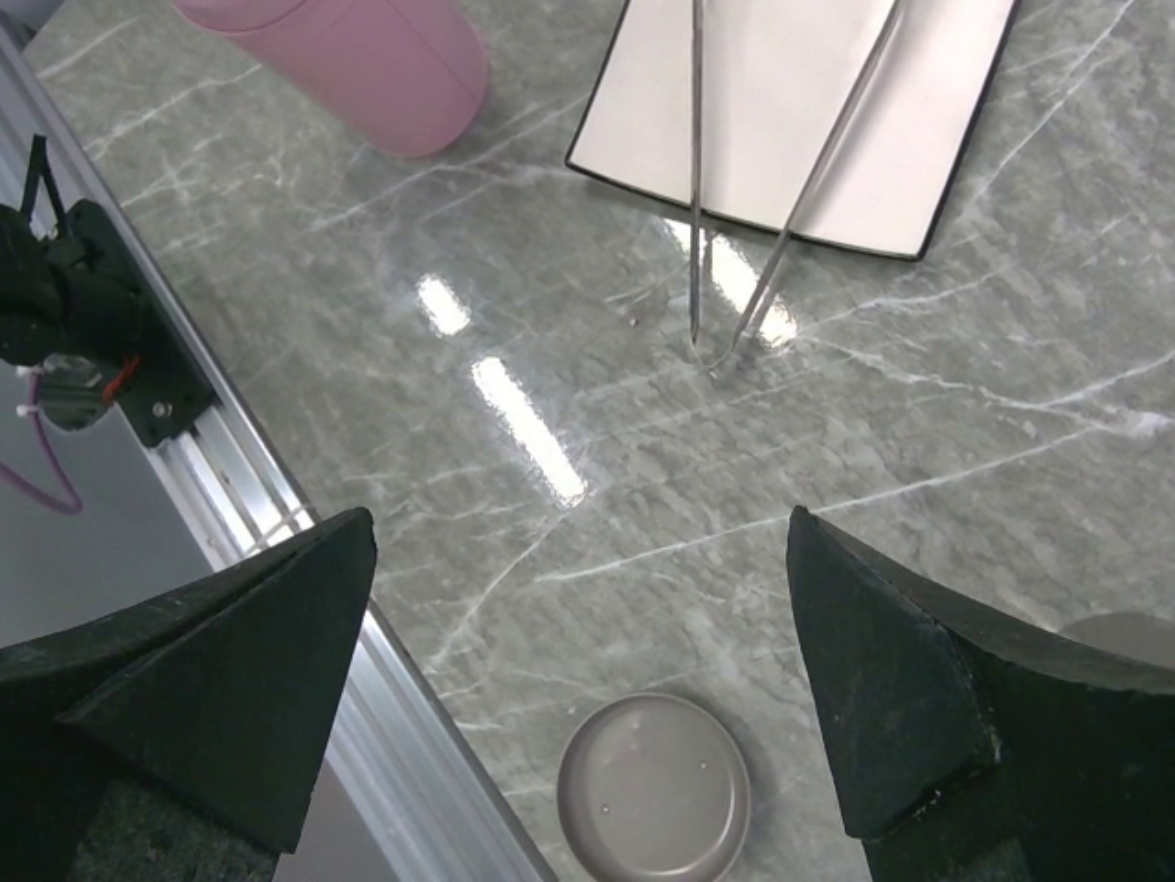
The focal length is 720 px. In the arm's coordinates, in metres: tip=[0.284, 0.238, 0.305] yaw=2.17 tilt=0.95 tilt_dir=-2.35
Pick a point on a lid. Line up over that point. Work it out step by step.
Lid: pixel (654, 785)
Going straight down, the gripper lands at: (725, 490)
Error right in the image: about -0.043 m
Error up in the image: about -0.180 m
Image right, in the arm's axes = (cos(yaw), sin(yaw)) = (cos(2.17), sin(2.17)) = (-0.564, 0.826)
Image up, in the arm's axes = (-sin(yaw), cos(yaw)) = (-0.826, -0.564)
Move = error right * image right + error up * image up = -0.043 * (-0.564, 0.826) + (-0.180) * (-0.826, -0.564) = (0.173, 0.066) m
New position = tip + move = (0.284, 0.238) + (0.173, 0.066) = (0.457, 0.304) m
Distance to move = sqrt(0.173^2 + 0.066^2) = 0.185 m
Lined up already (within 0.02 m)? 0.185 >= 0.02, so no
